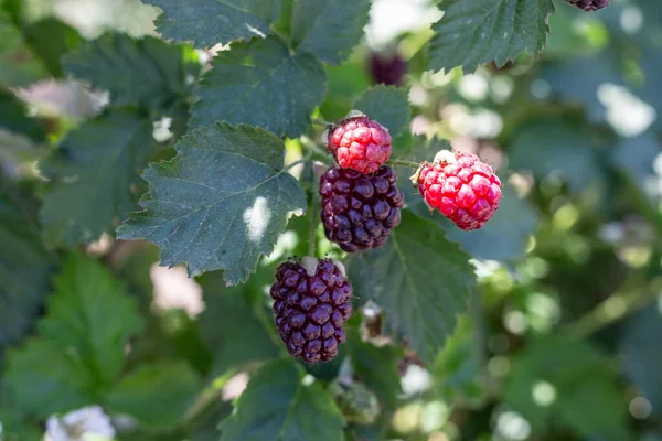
Query: Does the green leaf at pixel x=217, y=201 fit in 0.024 metres of space side to side?
Result: No.
Query: Any idea how wide the dark purple blackberry at pixel x=311, y=308 is?
Result: 0.021 metres.
